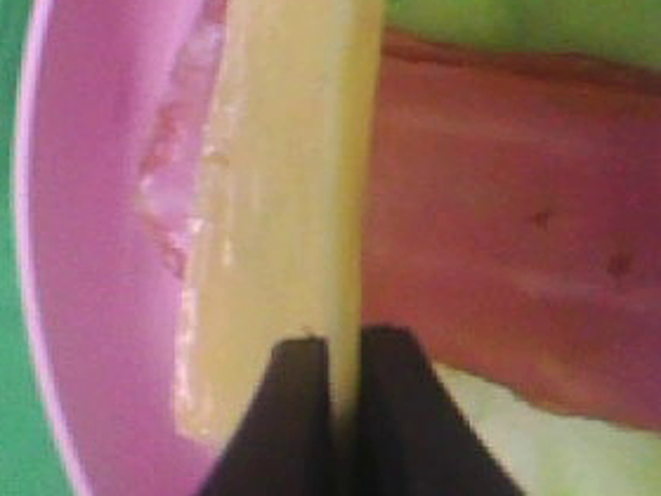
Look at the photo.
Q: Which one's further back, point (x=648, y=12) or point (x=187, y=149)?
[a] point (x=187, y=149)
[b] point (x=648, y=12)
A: a
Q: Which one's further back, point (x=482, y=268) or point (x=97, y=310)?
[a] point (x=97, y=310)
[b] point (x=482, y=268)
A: a
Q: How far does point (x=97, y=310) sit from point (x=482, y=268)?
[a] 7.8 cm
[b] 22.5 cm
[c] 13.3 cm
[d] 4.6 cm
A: a
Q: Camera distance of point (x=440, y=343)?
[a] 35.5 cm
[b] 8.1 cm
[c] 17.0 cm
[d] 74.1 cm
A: c
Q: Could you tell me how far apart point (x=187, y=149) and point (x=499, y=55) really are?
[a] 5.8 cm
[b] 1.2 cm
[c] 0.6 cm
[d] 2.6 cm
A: a
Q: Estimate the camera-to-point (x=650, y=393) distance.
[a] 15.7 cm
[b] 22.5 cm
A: a
